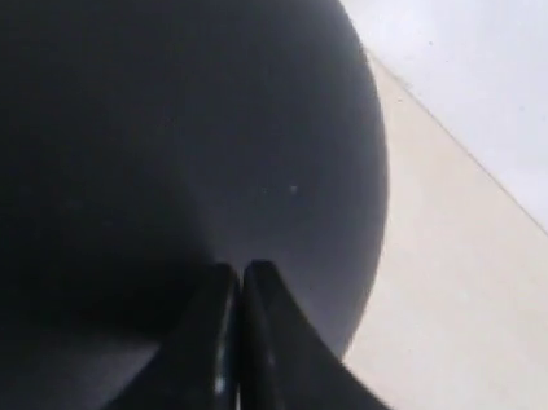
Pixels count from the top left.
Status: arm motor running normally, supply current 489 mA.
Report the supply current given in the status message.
The supply current is 489 mA.
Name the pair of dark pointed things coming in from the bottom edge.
gripper fingers
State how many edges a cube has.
12 edges
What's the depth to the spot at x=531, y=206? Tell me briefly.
Close to 0.654 m.
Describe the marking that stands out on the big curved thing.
a small pale speck
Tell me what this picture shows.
A blurry close-up of a large, dark, rounded object beside a beige surface and a white area, with dark gripper tips at the bottom.
